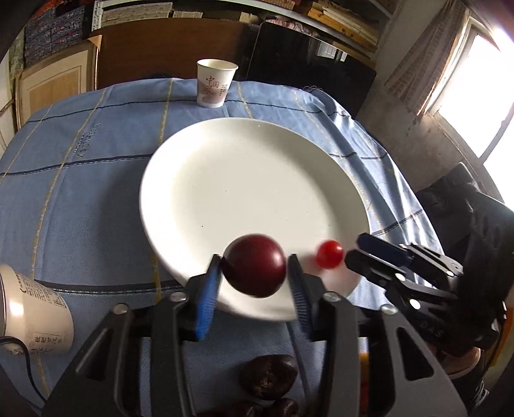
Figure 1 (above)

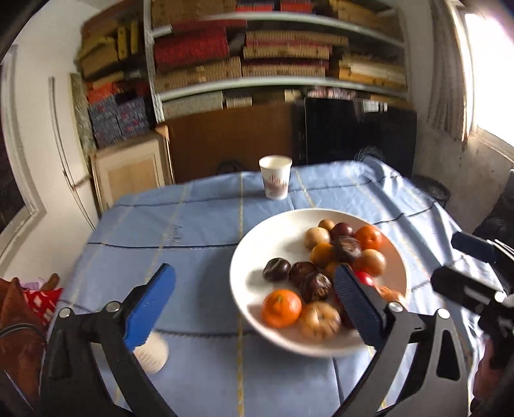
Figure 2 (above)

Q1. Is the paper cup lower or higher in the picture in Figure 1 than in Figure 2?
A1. Higher.

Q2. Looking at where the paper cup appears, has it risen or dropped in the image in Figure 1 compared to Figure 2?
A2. Risen.

